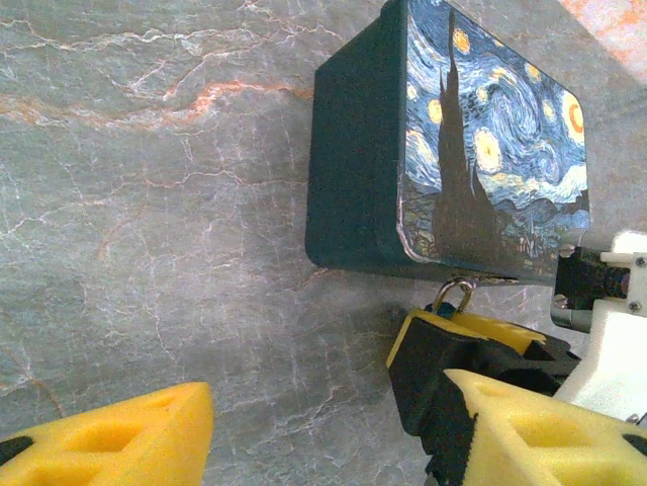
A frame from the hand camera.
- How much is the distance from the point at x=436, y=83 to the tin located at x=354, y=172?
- 5.4 centimeters
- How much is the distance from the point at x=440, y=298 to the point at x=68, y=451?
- 20.7 centimeters
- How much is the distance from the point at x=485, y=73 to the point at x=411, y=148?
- 7.8 centimeters
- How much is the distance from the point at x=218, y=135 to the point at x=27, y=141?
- 7.9 centimeters
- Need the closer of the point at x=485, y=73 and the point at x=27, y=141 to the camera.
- the point at x=27, y=141
